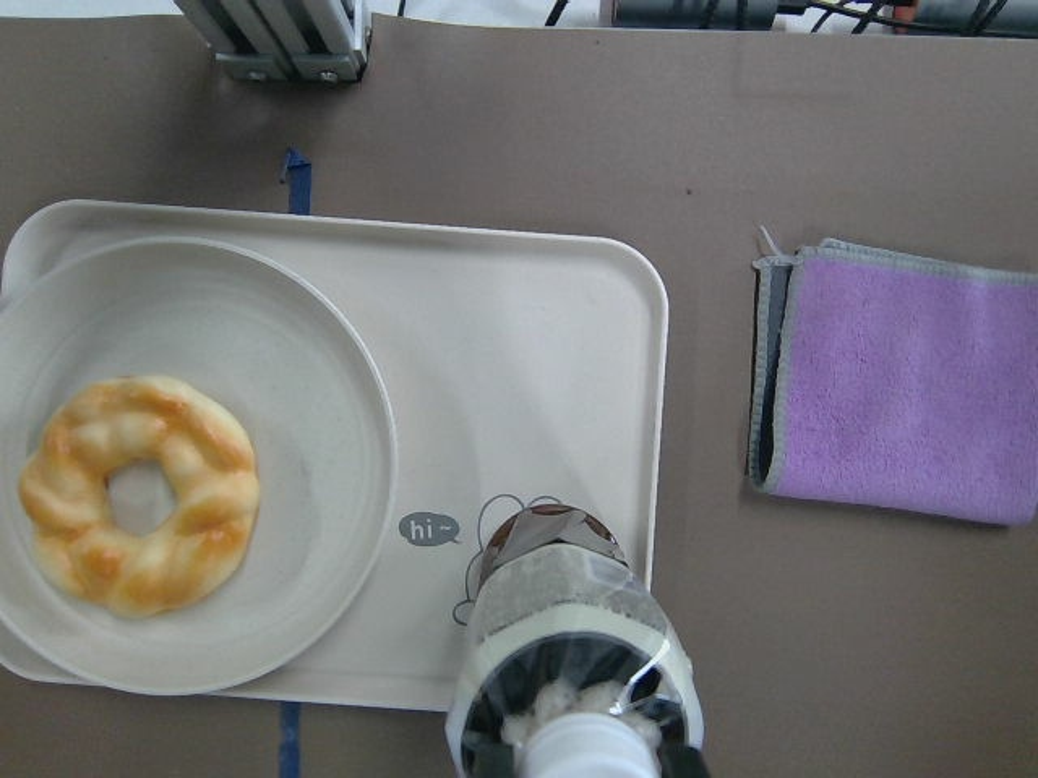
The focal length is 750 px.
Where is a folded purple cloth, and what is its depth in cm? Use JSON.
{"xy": [900, 380], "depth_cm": 34.9}
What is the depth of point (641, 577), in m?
0.35
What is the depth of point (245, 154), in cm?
35.7
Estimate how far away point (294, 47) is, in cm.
32.6
